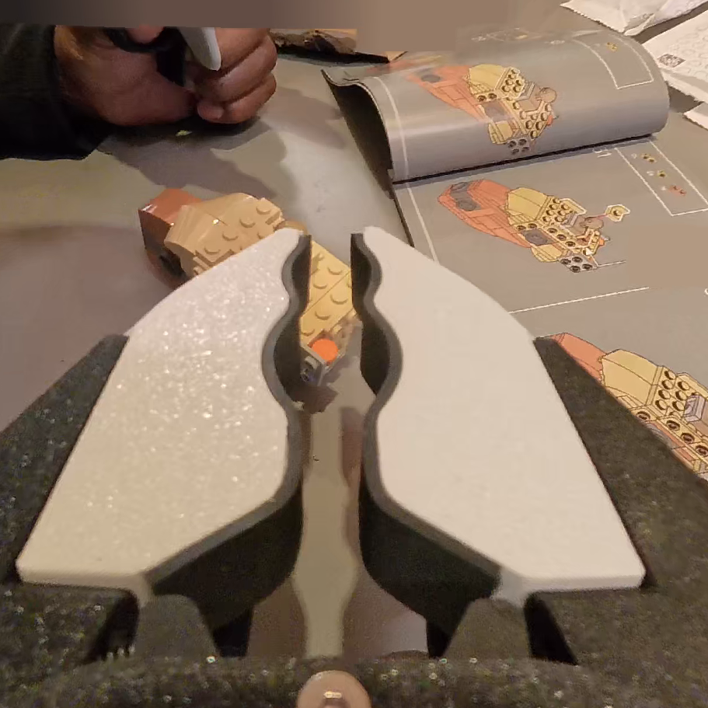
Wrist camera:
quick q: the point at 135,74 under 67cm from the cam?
yes
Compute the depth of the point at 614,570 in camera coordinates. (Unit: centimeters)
6.9
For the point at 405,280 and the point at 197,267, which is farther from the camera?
point at 197,267
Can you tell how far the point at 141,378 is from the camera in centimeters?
8.7
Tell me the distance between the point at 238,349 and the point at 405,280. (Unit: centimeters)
3.3
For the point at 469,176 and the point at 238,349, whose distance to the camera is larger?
point at 469,176
